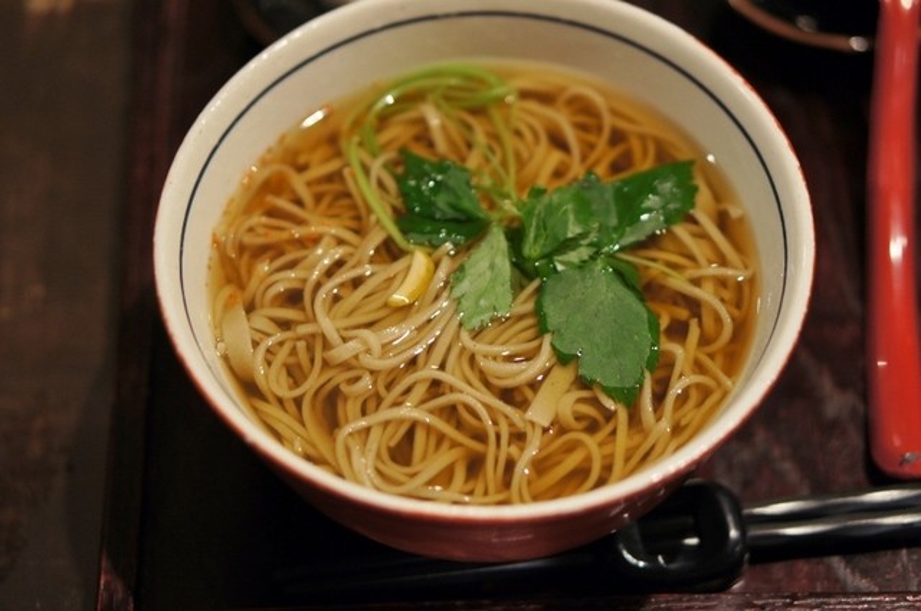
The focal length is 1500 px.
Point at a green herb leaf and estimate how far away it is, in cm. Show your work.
Location: (602, 216)
Endpoints: (521, 243), (694, 184)
Size in the image = sqrt((694 - 521)^2 + (243 - 184)^2) = 183 px
True size: about 4.5 cm
Distance = focal length * true size / size in the image = 1500 * 4.5 / 183 = 36.9 cm
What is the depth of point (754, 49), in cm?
44.9
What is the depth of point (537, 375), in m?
0.356
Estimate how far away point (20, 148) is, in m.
0.441
